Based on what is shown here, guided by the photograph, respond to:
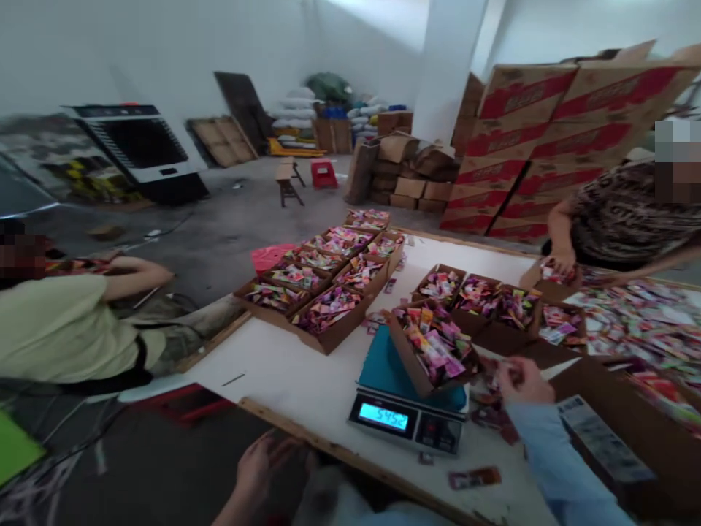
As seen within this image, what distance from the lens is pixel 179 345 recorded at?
0.921 meters

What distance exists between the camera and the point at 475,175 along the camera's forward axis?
1976mm

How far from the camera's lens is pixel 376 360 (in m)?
0.641

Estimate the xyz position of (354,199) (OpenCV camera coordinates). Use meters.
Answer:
(0.074, -1.161, 3.160)

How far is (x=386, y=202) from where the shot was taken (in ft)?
10.690

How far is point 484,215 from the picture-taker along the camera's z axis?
2262mm

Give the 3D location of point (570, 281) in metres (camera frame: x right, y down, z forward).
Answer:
(0.869, 0.096, 0.815)

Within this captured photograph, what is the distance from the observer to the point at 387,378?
2.051 feet

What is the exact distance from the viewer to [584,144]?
138.8cm

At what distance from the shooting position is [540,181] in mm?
1751

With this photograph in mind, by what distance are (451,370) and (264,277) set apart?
0.683m

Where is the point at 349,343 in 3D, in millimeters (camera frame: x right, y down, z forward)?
(-1, 366, 789)

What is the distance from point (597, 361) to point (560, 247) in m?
0.735

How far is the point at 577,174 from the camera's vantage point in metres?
1.525
